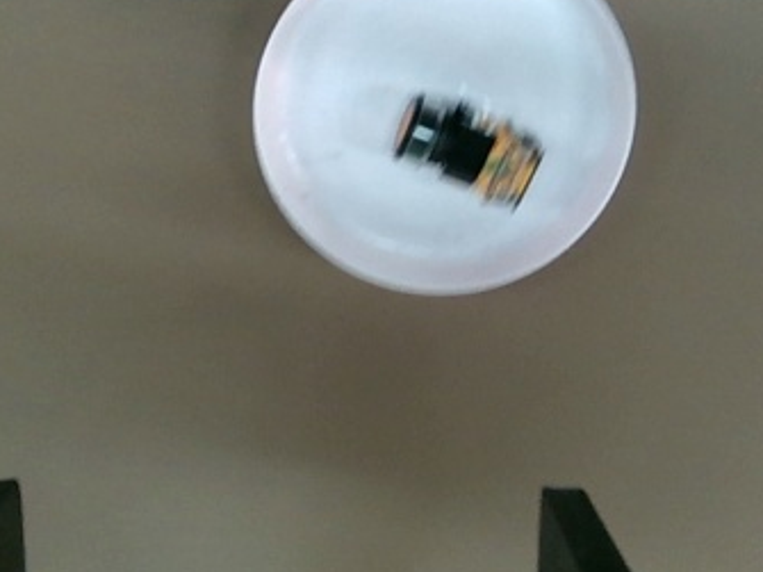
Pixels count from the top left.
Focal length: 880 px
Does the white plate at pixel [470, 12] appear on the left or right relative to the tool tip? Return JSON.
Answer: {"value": "right"}
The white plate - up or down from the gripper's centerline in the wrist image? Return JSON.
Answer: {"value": "up"}
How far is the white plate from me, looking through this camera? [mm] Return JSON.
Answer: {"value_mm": 428}
